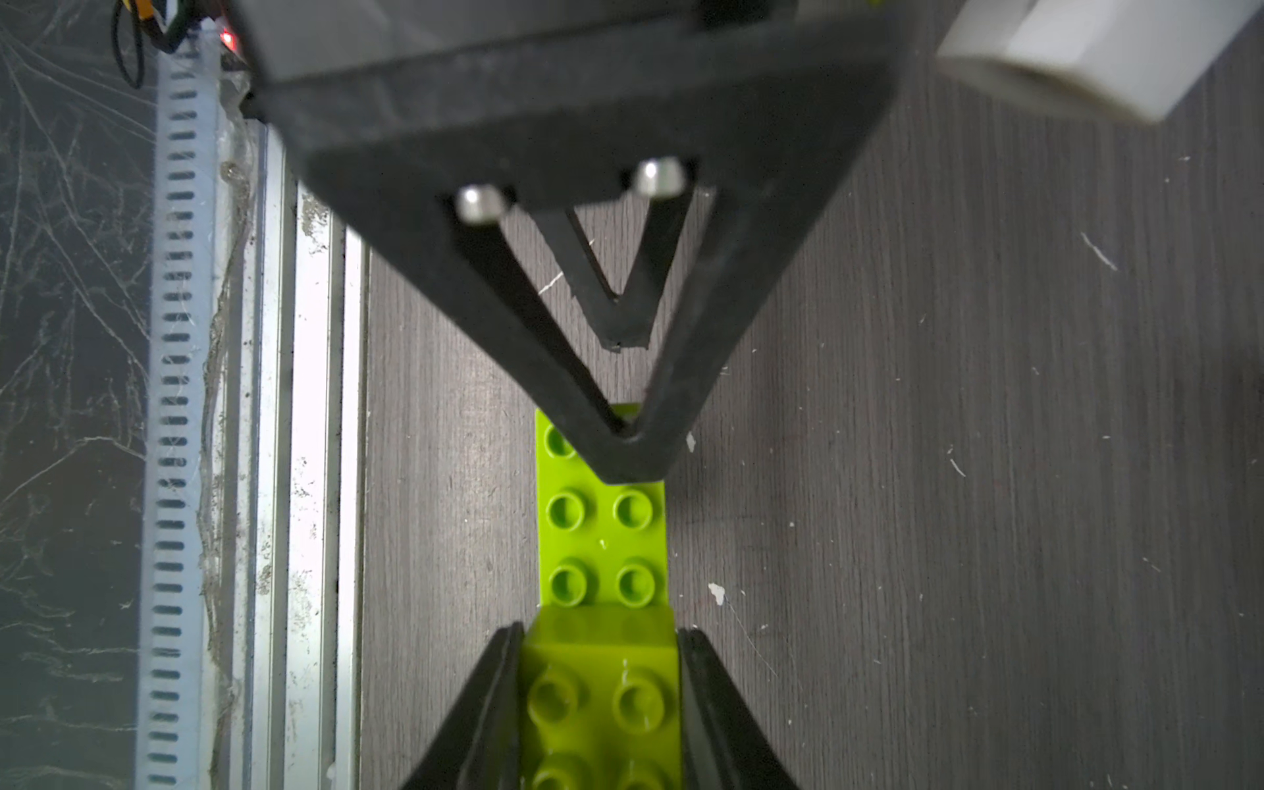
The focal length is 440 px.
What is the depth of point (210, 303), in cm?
25.6
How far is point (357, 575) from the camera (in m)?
0.245
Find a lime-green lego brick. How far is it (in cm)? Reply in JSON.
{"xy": [603, 525], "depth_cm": 10.4}
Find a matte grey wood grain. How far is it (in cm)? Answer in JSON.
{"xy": [968, 484], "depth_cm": 21.5}
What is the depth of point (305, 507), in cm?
24.8
